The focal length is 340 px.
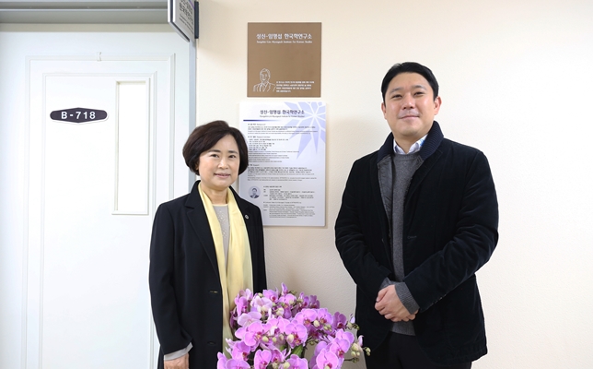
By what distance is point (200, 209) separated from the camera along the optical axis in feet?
4.43

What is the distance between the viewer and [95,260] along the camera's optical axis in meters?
1.85

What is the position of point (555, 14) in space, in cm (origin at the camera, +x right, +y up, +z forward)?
(124, 81, 164)

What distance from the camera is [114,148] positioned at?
185cm

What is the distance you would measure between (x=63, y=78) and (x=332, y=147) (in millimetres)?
1494

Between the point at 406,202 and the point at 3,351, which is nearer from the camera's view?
the point at 406,202

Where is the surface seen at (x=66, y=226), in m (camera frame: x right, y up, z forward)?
(-1.25, -0.23, 1.85)

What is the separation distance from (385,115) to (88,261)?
1.70m

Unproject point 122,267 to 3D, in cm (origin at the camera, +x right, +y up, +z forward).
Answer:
(-95, -45, 185)

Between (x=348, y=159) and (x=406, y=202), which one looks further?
(x=348, y=159)

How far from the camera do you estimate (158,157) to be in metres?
1.84

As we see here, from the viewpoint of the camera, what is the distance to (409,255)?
124 centimetres

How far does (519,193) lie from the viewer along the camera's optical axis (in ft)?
5.41

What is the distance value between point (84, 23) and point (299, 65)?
1.21m

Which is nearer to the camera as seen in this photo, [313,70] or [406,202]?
[406,202]

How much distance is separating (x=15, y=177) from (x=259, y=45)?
1.52 meters

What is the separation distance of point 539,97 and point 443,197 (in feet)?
2.90

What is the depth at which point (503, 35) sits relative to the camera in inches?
64.3

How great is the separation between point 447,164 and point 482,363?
1.07 meters

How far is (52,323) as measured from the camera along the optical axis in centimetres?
186

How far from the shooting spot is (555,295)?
165 centimetres
